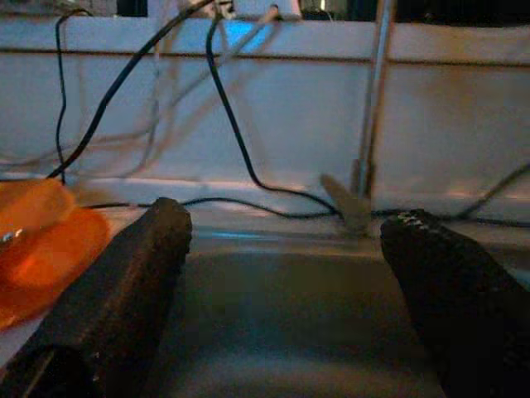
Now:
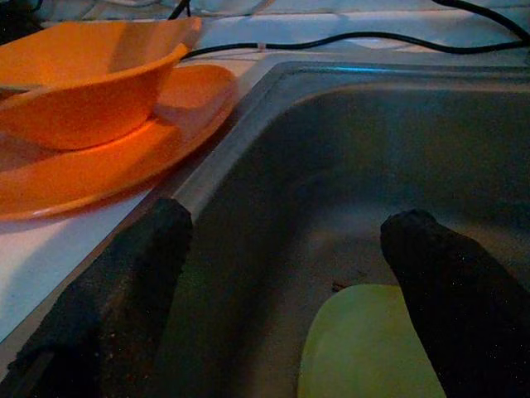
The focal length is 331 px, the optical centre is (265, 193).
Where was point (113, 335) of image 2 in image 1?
on the gripper
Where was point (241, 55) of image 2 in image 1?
[116, 212]
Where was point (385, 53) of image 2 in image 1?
[238, 215]
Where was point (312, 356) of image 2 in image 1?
out of view
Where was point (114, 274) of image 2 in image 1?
on the gripper
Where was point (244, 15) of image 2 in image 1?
[121, 177]
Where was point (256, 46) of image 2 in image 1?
[128, 205]
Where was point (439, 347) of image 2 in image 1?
on the gripper
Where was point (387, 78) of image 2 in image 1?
[235, 241]
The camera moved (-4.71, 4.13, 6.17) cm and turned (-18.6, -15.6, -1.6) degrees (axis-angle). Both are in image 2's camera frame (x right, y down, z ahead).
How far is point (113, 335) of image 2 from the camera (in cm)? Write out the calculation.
Same point in image 1: it moves with the camera, so can't triangulate
Depth by eye ≈ 5.9 cm
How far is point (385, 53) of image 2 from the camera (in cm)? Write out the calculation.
Same point in image 1: (238, 215)
Lens distortion: small
Without the rotation = (238, 215) rotated by (18.6, 15.6, 1.6) degrees = (331, 105)
Shift in x = 331 − 385 = -54 px
Pixels from centre = 331 − 265 = 66 px
Depth = (focal length × move right − pixels from centre × move ahead) ÷ shift = (331 × (-4.71) − 66 × 6.17) ÷ (-54) = (-1559.01 − 407.22) ÷ (-54) = -1966.23 ÷ (-54) = 36.4 cm
